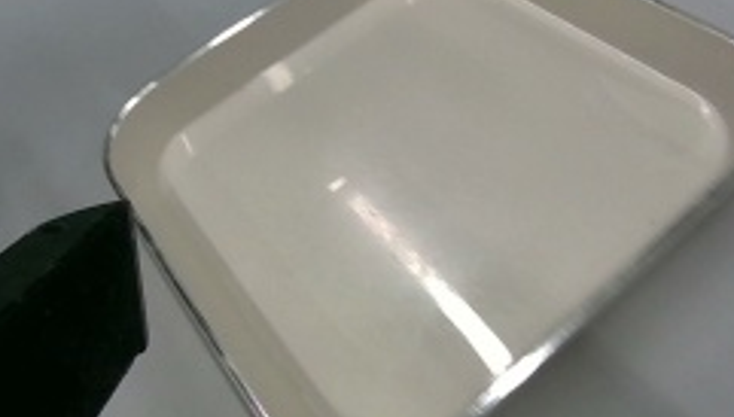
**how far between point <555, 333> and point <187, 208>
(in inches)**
4.7 in

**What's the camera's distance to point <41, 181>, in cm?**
23.3 cm

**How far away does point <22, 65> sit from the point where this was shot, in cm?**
27.8 cm

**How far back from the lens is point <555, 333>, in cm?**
13.6 cm

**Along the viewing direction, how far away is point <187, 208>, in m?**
0.205 m

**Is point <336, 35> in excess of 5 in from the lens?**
yes

